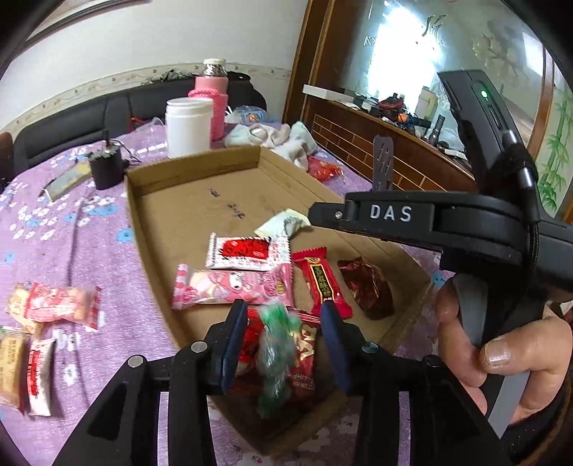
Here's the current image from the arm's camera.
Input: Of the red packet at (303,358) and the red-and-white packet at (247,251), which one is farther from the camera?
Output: The red-and-white packet is farther.
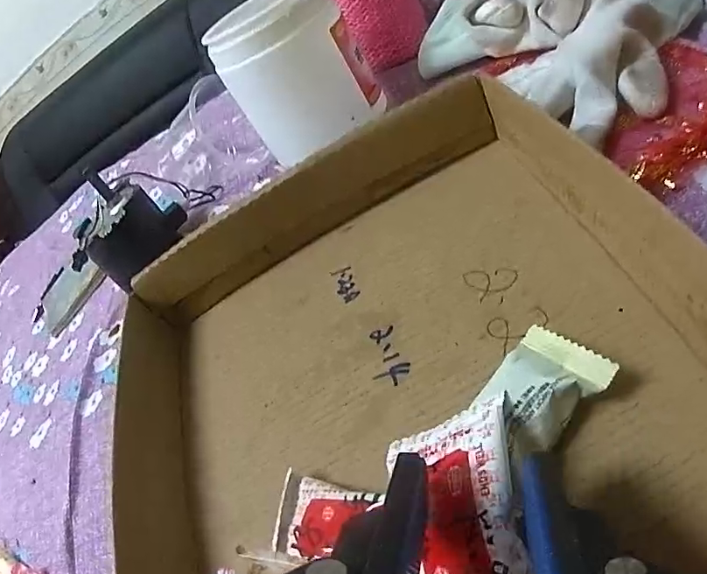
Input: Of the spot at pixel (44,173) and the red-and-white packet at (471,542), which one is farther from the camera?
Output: The spot at pixel (44,173) is farther.
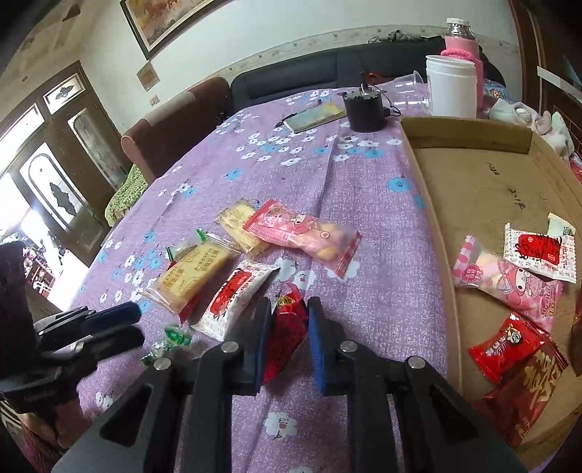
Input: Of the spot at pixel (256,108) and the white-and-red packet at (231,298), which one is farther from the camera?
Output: The spot at pixel (256,108) is farther.
